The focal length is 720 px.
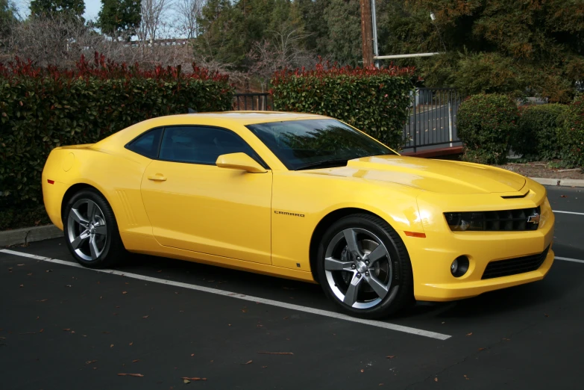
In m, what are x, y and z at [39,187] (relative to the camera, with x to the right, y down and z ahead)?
(-3.32, -0.09, 9.52)

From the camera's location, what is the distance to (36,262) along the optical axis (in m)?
7.68

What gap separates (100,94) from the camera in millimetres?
9906

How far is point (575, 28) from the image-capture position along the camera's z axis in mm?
26156

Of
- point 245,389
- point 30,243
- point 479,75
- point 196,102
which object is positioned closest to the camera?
point 245,389

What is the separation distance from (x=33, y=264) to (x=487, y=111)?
37.2 ft

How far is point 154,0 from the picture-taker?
126 ft

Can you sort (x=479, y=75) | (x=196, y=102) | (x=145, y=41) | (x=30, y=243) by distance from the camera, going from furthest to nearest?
(x=145, y=41), (x=479, y=75), (x=196, y=102), (x=30, y=243)

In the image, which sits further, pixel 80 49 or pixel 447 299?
pixel 80 49

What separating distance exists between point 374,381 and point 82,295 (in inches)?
124

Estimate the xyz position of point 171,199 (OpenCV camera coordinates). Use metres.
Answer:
(-1.08, 0.04, 6.50)

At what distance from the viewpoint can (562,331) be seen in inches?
198

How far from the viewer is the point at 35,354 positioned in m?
4.87

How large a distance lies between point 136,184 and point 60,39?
878 inches

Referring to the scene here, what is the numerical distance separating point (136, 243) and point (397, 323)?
9.19 ft

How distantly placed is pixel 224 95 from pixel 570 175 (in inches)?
290

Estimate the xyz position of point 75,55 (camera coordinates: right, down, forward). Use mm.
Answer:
(-7928, -5098, 26547)

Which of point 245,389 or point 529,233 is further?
point 529,233

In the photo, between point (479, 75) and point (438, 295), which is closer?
point (438, 295)

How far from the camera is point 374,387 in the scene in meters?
4.14

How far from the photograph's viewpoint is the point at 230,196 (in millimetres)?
6062

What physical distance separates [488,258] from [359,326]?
1.04 metres

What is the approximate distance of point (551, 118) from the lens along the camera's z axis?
1698 centimetres
